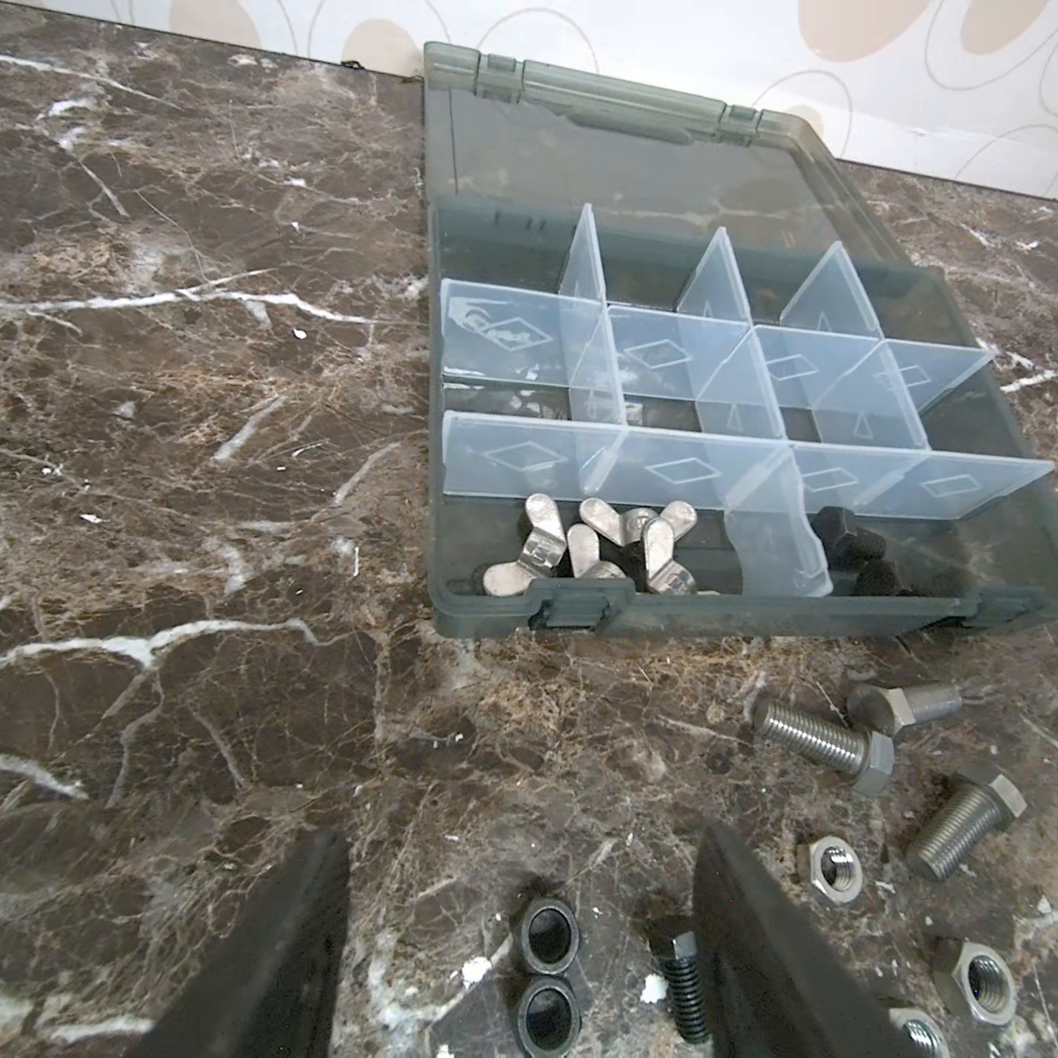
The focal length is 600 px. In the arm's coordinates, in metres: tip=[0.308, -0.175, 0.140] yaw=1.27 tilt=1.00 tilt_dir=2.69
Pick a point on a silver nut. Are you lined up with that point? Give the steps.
Silver nut: at (968, 967)
Where the gripper would land if it went straight down: (432, 875)
Error right in the image ≈ 0.206 m
Error up in the image ≈ -0.029 m
Image right, in the arm's axes = (cos(yaw), sin(yaw)) = (cos(1.27), sin(1.27)) = (0.296, 0.955)
Image up, in the arm's axes = (-sin(yaw), cos(yaw)) = (-0.955, 0.296)
Move = error right × image right + error up × image up = 0.206 × (0.296, 0.955) + (-0.029) × (-0.955, 0.296) = (0.089, 0.188) m
Goal = tip + move = (0.308, -0.175) + (0.089, 0.188) = (0.397, 0.013) m
Distance to move = √(0.089² + 0.188²) = 0.208 m
Lined up (within 0.02 m)? 0.208 ≥ 0.02, so no
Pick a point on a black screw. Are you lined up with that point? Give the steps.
Black screw: at (674, 949)
Where the gripper would land if it went straight down: (432, 875)
Error right in the image ≈ 0.080 m
Error up in the image ≈ -0.020 m
Image right, in the arm's axes = (cos(yaw), sin(yaw)) = (cos(1.27), sin(1.27)) = (0.296, 0.955)
Image up, in the arm's axes = (-sin(yaw), cos(yaw)) = (-0.955, 0.296)
Move = error right × image right + error up × image up = 0.080 × (0.296, 0.955) + (-0.020) × (-0.955, 0.296) = (0.043, 0.070) m
Goal = tip + move = (0.308, -0.175) + (0.043, 0.070) = (0.351, -0.105) m
Distance to move = √(0.043² + 0.070²) = 0.082 m
Lined up (within 0.02 m)? 0.082 ≥ 0.02, so no
